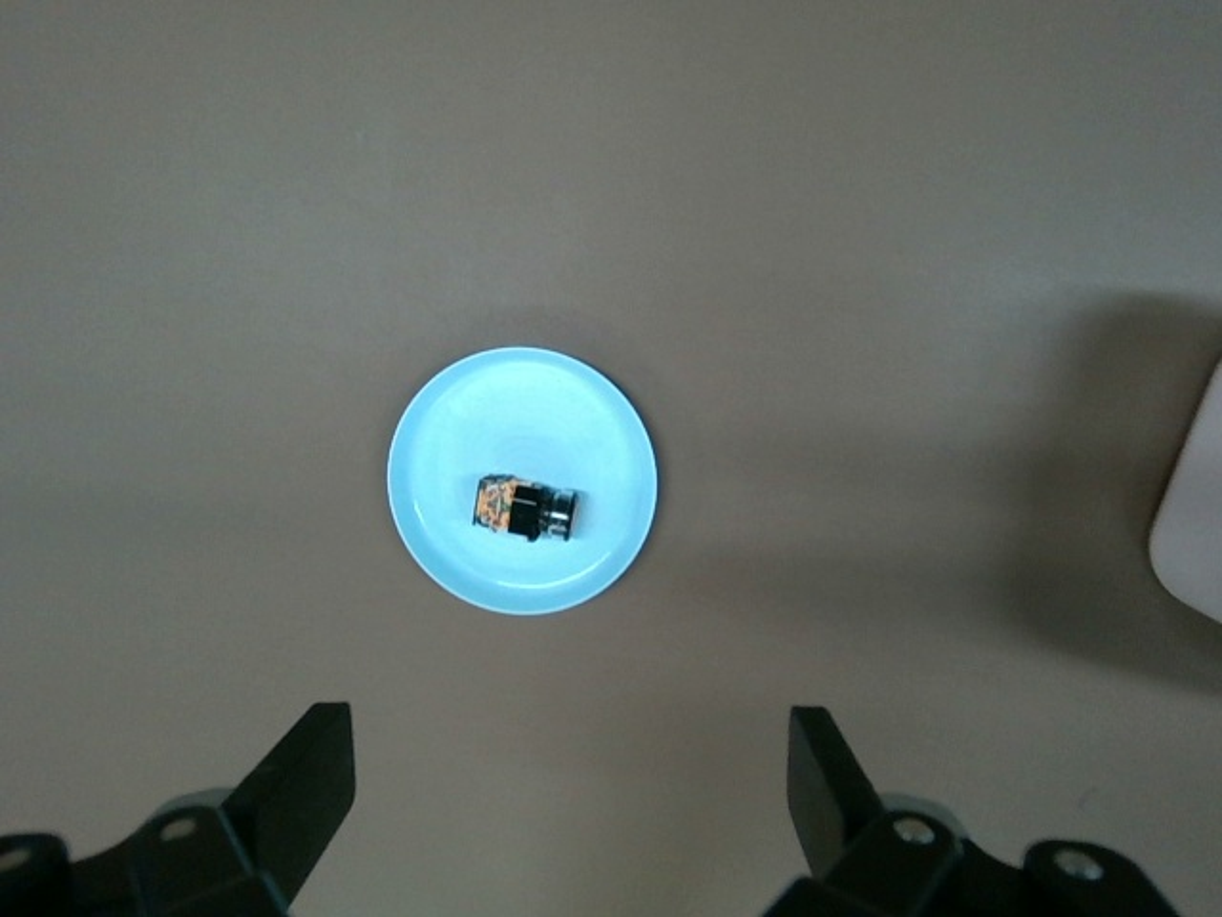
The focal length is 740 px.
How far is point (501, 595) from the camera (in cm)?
53.0
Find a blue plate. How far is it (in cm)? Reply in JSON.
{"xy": [526, 478], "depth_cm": 52.1}
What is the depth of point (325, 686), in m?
0.556
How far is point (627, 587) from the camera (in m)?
0.533
